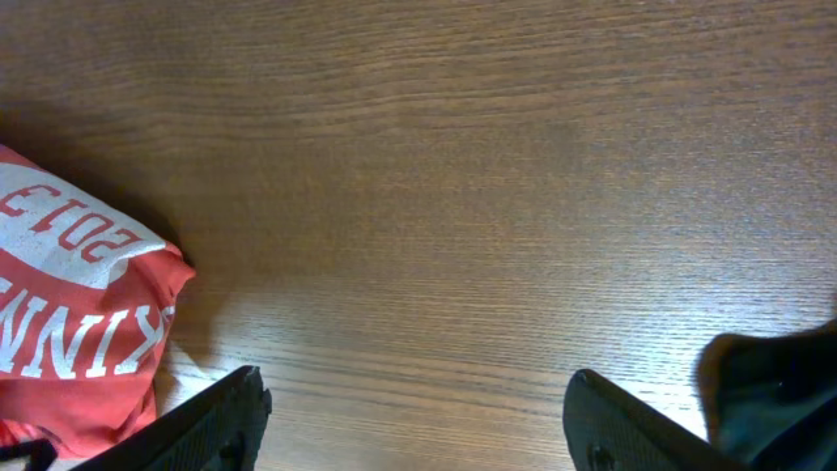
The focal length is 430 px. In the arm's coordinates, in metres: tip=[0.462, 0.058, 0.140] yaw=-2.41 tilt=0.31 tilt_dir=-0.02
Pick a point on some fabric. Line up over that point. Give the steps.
Fabric: pixel (94, 275)
Spot straight below the gripper: (476, 241)
Offset right in the image ≈ -0.202 m
Offset up in the image ≈ -0.019 m
Image right, in the arm's axes = (cos(yaw), sin(yaw)) = (cos(-2.41), sin(-2.41)) = (-0.744, -0.668)
Image up, in the arm's axes = (-sin(yaw), cos(yaw)) = (0.668, -0.744)
Move = offset right · image right + offset up · image up = -0.202 · (-0.744, -0.668) + (-0.019) · (0.668, -0.744) = (0.138, 0.149) m
Goal = tip + move = (0.462, 0.058) + (0.138, 0.149) = (0.600, 0.207) m
Length of the move = √(0.138² + 0.149²) = 0.203 m
Already lined up (within 0.02 m)? 0.203 ≥ 0.02, so no
